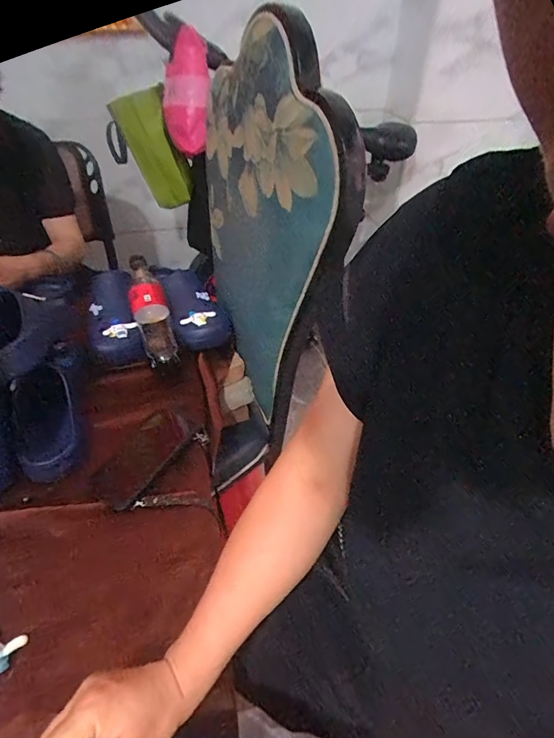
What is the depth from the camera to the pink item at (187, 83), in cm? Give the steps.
Edge pixels: (191, 26), (182, 153)
True size parallel to the image plane ≈ 29.0 cm
Size in pixels = √((191 − 182)² + (153 − 26)²) = 127 px
Focal length ≈ 430 px
Depth = focal length × true size / size in pixels = 430 × 29.0 / 127 = 98.2 cm
